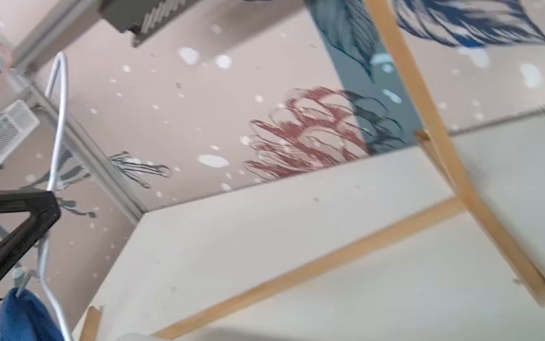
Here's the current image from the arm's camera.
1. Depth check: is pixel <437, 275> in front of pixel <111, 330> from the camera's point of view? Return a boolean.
True
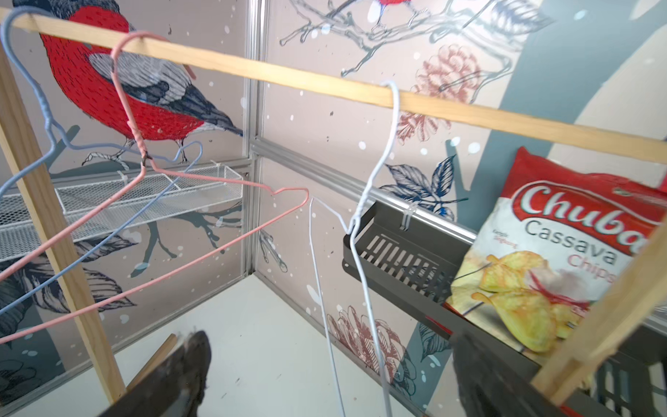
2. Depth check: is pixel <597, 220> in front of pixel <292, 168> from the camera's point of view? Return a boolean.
True
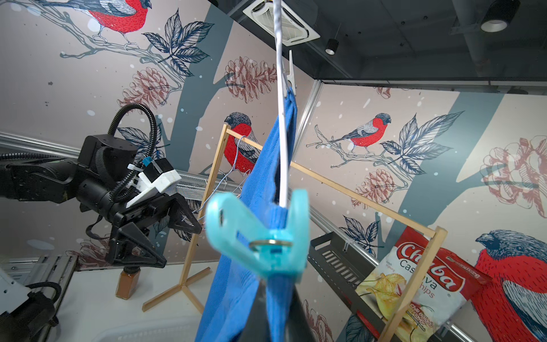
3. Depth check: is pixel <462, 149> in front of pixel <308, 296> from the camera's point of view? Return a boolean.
True
